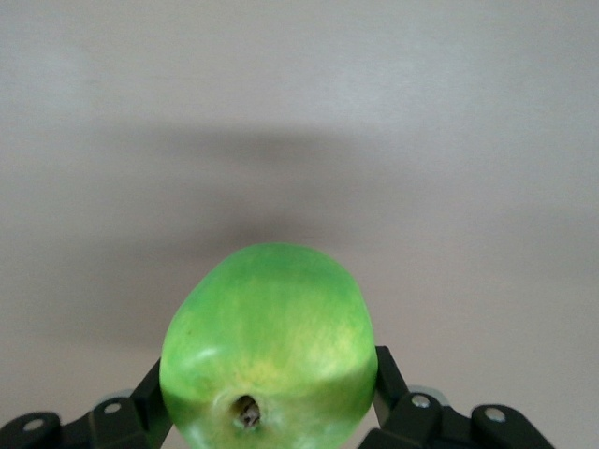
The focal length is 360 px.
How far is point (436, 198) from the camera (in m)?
0.395
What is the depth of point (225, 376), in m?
0.107
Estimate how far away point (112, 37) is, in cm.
36.8
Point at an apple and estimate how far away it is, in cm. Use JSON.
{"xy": [269, 359], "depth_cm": 10.6}
